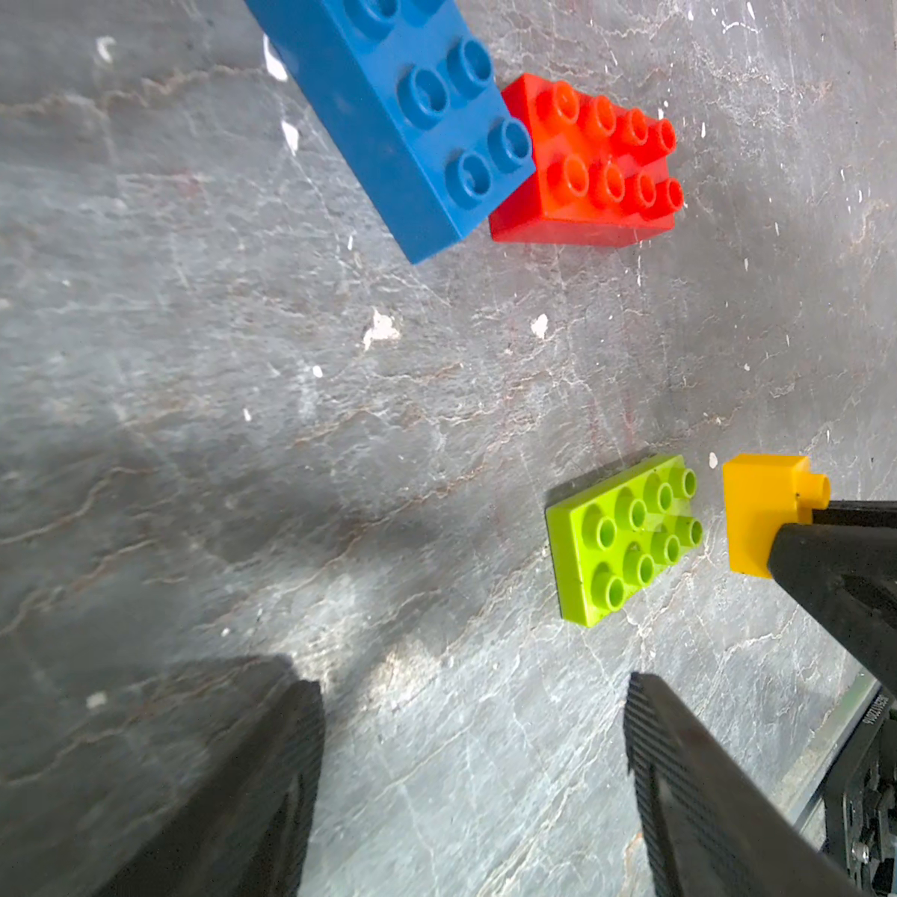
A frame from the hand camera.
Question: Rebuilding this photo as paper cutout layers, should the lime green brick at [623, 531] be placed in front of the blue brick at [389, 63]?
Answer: no

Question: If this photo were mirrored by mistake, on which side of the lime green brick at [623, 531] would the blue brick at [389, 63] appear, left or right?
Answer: right

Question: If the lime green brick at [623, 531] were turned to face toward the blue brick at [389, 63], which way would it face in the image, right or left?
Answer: left

